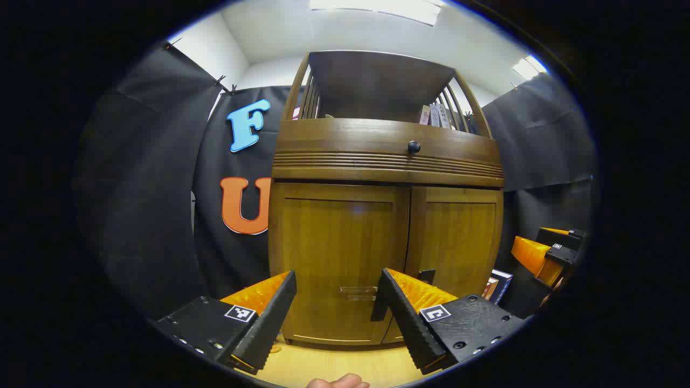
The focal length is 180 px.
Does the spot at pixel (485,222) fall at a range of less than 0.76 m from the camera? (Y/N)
Y
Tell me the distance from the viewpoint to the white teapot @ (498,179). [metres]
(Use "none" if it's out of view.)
none
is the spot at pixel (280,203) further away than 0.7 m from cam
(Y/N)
N
